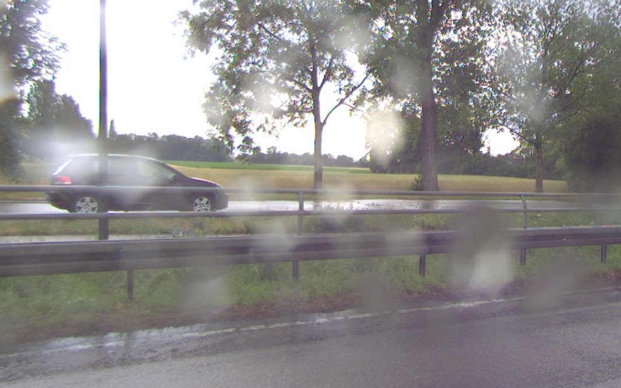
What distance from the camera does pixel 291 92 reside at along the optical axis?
2465 cm

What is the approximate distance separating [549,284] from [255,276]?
4.25 m

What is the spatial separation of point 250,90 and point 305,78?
4416 millimetres

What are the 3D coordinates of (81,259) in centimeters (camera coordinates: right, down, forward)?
(-233, 65, 637)

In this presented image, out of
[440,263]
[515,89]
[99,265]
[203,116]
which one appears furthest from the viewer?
[515,89]

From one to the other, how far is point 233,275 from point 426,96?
73.7 ft

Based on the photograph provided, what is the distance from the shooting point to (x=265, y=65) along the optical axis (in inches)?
925

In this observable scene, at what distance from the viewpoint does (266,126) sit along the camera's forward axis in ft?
89.7

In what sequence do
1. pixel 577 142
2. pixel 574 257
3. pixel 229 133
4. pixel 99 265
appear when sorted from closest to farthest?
pixel 99 265 → pixel 574 257 → pixel 229 133 → pixel 577 142

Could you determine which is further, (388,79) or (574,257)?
(388,79)

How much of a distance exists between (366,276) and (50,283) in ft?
12.6

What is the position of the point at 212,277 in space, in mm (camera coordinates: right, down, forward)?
(-1251, 1051, 7855)

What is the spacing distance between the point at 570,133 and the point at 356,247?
31445 millimetres

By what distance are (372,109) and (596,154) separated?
1789cm

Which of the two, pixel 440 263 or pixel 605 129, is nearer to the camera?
pixel 440 263

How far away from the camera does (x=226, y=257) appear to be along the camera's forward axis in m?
6.98

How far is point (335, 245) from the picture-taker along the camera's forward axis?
7.45 m

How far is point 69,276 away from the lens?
298 inches

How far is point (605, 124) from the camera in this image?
115 ft

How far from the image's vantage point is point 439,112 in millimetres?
29162

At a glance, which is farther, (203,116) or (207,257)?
(203,116)

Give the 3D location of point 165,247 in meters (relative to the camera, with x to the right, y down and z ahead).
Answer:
(-1.58, 0.57, 6.71)

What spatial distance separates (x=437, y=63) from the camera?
27947 millimetres
